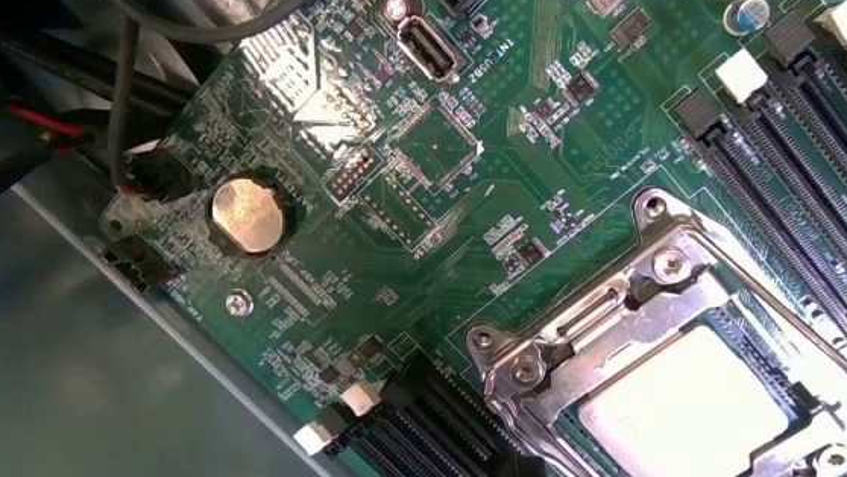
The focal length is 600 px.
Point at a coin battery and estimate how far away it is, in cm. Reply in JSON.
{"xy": [248, 211], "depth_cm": 15.6}
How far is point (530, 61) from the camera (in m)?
0.137
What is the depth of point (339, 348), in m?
0.173
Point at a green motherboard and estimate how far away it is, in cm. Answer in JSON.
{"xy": [443, 146], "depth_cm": 14.7}
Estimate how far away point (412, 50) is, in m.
0.128
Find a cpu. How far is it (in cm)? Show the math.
Position in the image: (700, 410)
Opposite edges: (623, 468), (751, 371)
Size in pixels = sqrt((751 - 623)^2 + (468 - 371)^2) = 161 px
Actual size: about 4.3 cm
Distance = focal length * actual size / size in pixels = 600 * 4.3 / 161 = 16.0 cm
